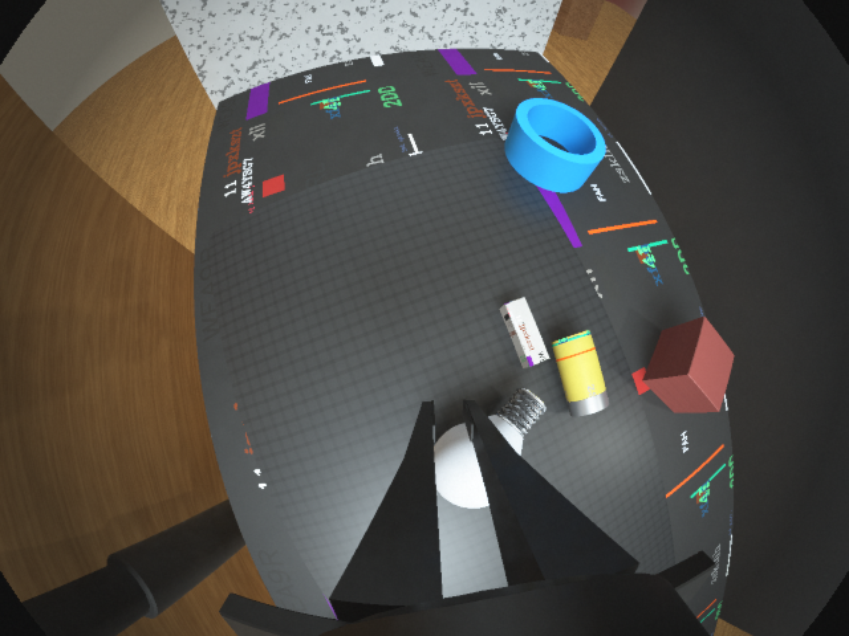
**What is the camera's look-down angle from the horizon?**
76 deg.

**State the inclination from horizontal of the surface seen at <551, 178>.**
90 deg.

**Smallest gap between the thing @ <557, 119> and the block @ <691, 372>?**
0.172 m.

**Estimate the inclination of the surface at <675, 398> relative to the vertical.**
0 deg.

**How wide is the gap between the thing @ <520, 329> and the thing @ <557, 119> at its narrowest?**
0.130 m.

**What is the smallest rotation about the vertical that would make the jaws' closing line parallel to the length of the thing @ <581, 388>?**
77 deg.

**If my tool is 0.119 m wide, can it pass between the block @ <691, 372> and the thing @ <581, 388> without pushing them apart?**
No.

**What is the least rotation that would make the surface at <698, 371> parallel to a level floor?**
1 deg.

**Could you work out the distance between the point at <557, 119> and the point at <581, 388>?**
0.282 m.

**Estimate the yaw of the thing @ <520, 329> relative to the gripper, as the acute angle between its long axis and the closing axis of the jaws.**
71 deg.

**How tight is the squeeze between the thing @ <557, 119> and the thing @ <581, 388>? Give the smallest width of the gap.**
0.149 m.

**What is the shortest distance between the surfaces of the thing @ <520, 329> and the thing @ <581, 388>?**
0.007 m.

